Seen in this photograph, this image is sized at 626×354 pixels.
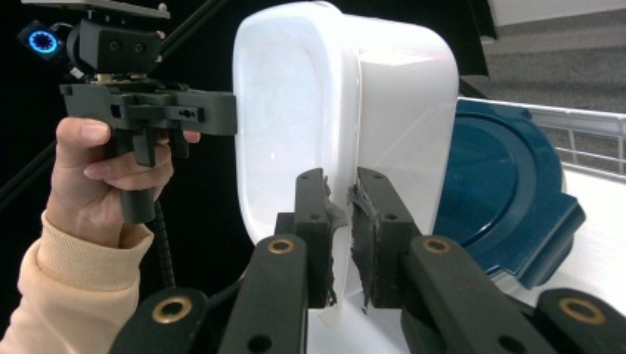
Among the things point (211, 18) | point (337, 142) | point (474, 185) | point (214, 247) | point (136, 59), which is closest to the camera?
point (337, 142)

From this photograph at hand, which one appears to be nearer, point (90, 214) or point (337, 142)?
point (337, 142)

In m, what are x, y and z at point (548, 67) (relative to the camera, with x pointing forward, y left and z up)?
(1.550, -1.149, 0.534)

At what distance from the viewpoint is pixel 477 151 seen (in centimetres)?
20.7

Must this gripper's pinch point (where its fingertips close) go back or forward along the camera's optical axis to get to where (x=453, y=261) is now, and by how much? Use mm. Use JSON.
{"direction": "back", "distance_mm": 49}

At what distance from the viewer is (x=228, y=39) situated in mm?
1093

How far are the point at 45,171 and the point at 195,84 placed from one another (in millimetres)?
501

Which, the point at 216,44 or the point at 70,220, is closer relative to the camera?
the point at 70,220

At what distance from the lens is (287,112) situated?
0.163 meters

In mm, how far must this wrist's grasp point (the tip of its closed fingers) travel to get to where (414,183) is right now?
64

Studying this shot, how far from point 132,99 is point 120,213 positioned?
128 millimetres

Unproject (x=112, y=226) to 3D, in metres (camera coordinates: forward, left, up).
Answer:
(0.290, 0.181, -0.045)

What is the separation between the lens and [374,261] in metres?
0.079

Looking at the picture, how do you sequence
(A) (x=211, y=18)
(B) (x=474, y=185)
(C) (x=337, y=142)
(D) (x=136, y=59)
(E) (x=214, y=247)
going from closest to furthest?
(C) (x=337, y=142) < (B) (x=474, y=185) < (D) (x=136, y=59) < (A) (x=211, y=18) < (E) (x=214, y=247)

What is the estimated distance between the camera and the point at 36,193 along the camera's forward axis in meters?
0.914

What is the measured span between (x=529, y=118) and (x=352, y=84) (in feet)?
0.538

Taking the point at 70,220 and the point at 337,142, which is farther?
the point at 70,220

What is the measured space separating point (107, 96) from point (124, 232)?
17.0 centimetres

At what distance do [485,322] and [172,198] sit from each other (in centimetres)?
121.6

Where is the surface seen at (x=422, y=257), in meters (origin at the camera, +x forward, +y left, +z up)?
(0.065, -0.023, -0.017)

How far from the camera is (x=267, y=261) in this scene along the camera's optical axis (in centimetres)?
6.4

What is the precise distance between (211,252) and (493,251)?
4.144 feet

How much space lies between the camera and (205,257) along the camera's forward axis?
1282mm

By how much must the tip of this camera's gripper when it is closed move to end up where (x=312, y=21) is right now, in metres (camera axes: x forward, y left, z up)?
(0.000, 0.009, 0.061)

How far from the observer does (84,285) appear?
28.8 cm

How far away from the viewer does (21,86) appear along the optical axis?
2.751 ft

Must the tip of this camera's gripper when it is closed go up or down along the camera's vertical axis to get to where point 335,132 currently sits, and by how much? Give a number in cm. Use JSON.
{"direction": "up", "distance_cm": 2.1}
